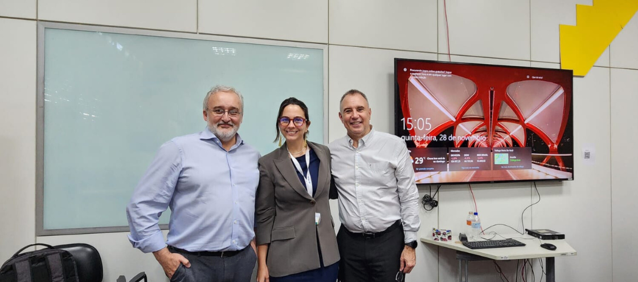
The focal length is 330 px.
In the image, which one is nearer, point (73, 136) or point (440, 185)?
point (73, 136)

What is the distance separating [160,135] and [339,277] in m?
1.66

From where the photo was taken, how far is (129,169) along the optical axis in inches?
95.3

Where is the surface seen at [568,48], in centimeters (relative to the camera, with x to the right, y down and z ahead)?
(253, -94, 332)

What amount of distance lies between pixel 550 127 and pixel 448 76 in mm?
1178

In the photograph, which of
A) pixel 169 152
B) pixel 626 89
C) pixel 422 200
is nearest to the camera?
pixel 169 152

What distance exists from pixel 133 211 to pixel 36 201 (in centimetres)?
133

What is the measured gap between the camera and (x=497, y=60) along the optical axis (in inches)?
125

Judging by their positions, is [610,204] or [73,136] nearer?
[73,136]

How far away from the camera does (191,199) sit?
63.0 inches

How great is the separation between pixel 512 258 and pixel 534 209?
1.05m

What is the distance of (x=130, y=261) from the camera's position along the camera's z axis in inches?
94.6

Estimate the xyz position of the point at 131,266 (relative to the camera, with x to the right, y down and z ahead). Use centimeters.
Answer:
(-138, 92, 241)

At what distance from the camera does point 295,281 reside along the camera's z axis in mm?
1653

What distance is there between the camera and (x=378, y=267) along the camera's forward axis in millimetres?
1845

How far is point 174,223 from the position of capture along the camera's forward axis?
1.64 meters

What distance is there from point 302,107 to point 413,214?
0.90m

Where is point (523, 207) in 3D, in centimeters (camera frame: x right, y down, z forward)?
(199, 65, 320)

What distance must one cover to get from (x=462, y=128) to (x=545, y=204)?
1.25 metres

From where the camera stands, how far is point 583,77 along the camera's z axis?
335 centimetres

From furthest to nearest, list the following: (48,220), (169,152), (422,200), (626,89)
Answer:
(626,89)
(422,200)
(48,220)
(169,152)

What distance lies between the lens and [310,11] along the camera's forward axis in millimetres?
2760

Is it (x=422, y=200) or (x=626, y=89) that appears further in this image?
(x=626, y=89)
